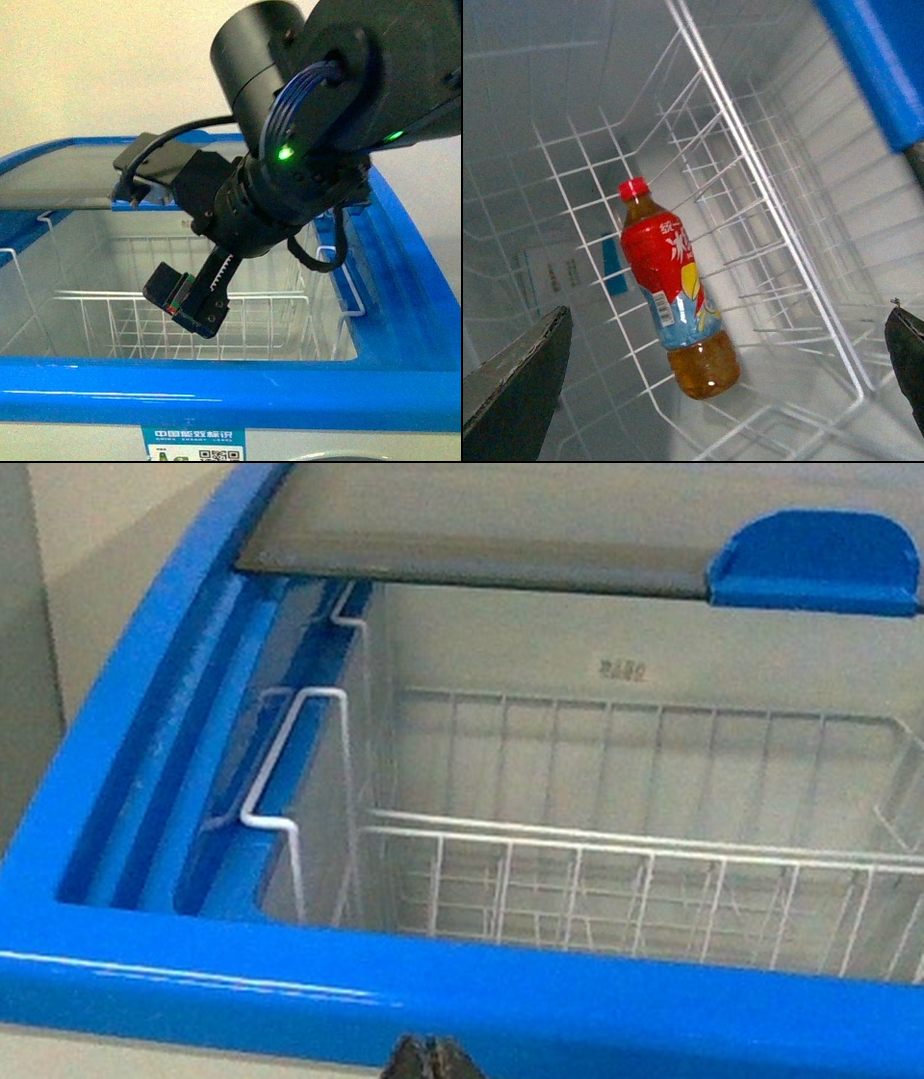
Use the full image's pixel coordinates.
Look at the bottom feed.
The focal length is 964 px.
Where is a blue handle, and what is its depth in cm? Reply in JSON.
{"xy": [814, 559], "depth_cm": 37.6}
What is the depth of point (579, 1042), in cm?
22.7
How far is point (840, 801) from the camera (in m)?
0.749
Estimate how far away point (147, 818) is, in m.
0.305
